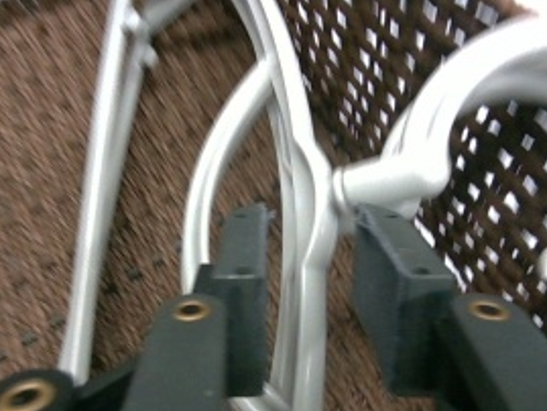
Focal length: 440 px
farther from camera: pixel (135,322) or pixel (458,365)? Answer in a sentence. Answer: Pixel (135,322) is deeper.
Pick the nearer of pixel (529,310) and pixel (3,151). Answer in a sentence. Answer: The closer one is pixel (529,310).
What depth would a depth sensor at the camera report for pixel (255,291), in mm? Answer in a sentence. Answer: Pixel (255,291) sits about 77 mm away.
